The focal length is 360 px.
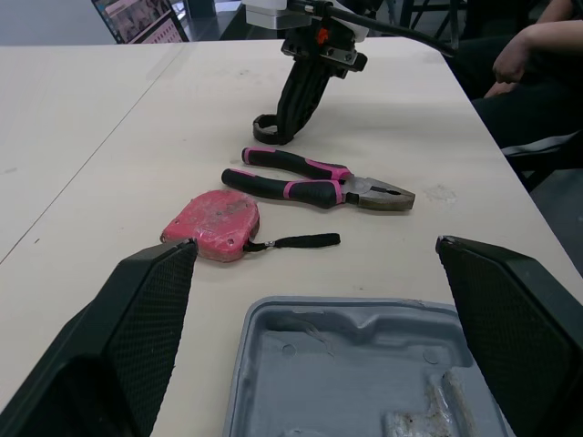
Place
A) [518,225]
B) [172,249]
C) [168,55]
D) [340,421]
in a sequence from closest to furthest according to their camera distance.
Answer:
[172,249] → [340,421] → [518,225] → [168,55]

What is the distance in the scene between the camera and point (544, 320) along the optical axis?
0.200 feet

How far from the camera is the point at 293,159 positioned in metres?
0.323

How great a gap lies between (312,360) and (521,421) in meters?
0.135

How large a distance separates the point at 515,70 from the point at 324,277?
84.6 cm

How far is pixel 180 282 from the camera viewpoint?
9.0cm

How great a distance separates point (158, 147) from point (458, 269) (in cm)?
35.2

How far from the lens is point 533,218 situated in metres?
0.279

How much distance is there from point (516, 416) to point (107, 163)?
38.5 centimetres

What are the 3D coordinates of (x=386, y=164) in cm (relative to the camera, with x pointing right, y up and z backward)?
(9.0, 5.1, -33.6)

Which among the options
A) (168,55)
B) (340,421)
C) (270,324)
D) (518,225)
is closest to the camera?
(340,421)

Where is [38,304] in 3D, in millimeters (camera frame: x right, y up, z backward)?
(-171, -58, -243)

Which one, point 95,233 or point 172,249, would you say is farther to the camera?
point 95,233

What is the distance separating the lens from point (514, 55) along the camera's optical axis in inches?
31.51

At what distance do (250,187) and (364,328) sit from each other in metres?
0.157

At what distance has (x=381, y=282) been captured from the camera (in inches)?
9.45

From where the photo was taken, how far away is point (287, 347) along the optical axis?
0.199 metres

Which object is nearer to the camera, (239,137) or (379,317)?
(379,317)

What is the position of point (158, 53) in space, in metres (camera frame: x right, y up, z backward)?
(-0.221, 0.278, -0.597)

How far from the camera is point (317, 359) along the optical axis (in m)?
0.196

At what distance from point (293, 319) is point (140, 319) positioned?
0.477 ft

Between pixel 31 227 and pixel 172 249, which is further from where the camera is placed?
pixel 31 227

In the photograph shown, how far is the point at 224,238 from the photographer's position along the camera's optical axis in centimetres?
25.7
